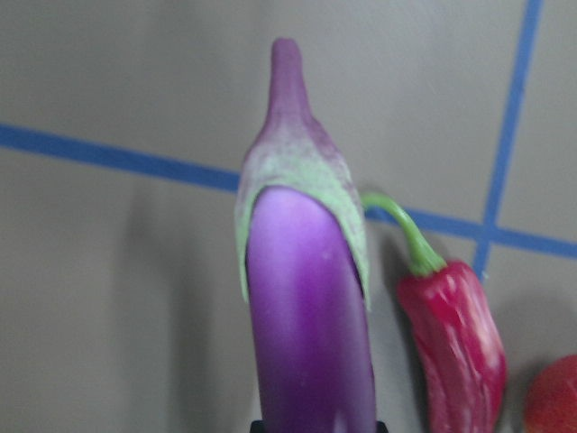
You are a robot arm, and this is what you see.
[request] Where along the depth axis is the spot at pixel column 550, row 130, counting from the camera? A rough figure will do.
[reply] 244 mm
[request] Which of the spot at pixel column 464, row 282 and the spot at pixel column 89, row 222 is the camera farther from?
[reply] the spot at pixel column 464, row 282
[request] Tell me if the spot at pixel column 14, row 139 is nearer to the camera than 300 mm.
[reply] yes
